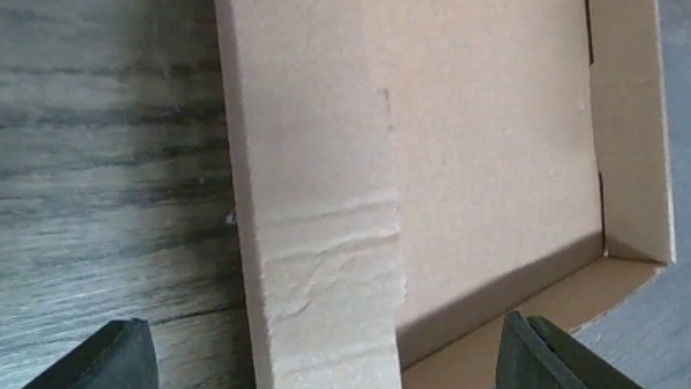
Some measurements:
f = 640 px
I need to move sideways to line up with the box at pixel (438, 12), and the move is 0.038 metres to the right.
Along the tool axis, the box at pixel (438, 12) sits beyond the tool tip by 0.142 metres.
